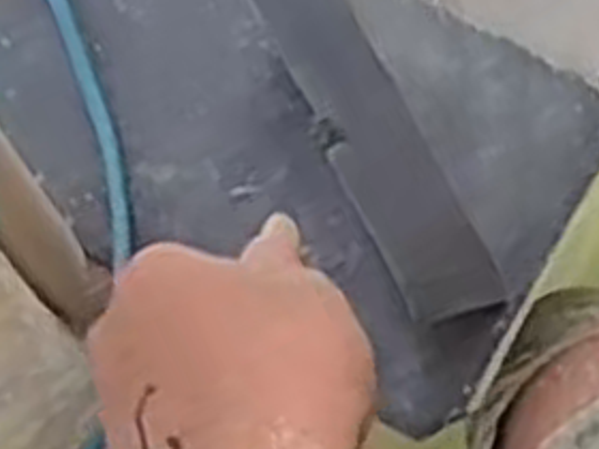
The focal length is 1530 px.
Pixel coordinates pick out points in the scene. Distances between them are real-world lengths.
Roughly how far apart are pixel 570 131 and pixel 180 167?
0.137m

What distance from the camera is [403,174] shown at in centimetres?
52.1

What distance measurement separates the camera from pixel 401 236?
1.681ft

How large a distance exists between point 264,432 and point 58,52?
0.242 m

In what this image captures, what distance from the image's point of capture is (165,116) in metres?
0.548

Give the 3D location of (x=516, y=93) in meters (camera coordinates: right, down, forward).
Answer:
(0.077, -0.047, 0.540)

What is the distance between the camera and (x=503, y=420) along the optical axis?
1.812 feet

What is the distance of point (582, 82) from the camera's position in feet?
1.772

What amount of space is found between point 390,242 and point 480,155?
0.161 feet

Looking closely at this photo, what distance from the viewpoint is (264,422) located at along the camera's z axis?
14.31 inches

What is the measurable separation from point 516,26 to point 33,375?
217 mm

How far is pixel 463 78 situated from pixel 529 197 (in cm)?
5.0

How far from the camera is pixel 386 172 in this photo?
519mm

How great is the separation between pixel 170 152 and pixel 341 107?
2.62 inches

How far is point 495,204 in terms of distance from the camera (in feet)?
1.724

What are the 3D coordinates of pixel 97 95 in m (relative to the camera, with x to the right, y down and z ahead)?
(-0.073, -0.047, 0.554)

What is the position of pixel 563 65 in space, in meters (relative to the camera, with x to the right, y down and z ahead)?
(0.095, -0.057, 0.546)

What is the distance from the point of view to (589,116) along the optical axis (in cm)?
53.2
